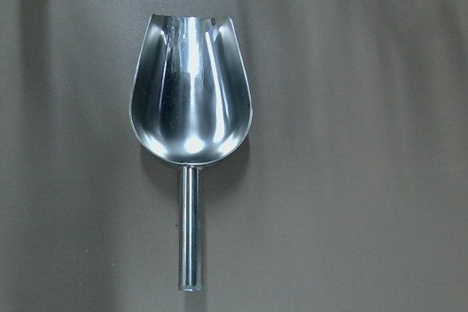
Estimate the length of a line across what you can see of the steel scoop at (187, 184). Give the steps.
Actual size: about 23.0 cm
Opposite edges: (184, 291), (194, 17)
Size in pixels = sqrt((194 - 184)^2 + (291 - 17)^2) = 274 px
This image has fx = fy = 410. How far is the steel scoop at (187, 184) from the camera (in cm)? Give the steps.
Depth = focal length * actual size / size in pixels = 410 * 23.0 / 274 = 34.4 cm
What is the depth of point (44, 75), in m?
0.36
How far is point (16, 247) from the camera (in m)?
0.35
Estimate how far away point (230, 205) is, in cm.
35.7
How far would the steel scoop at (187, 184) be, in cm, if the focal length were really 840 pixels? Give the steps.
Depth = focal length * actual size / size in pixels = 840 * 23.0 / 274 = 70.5 cm
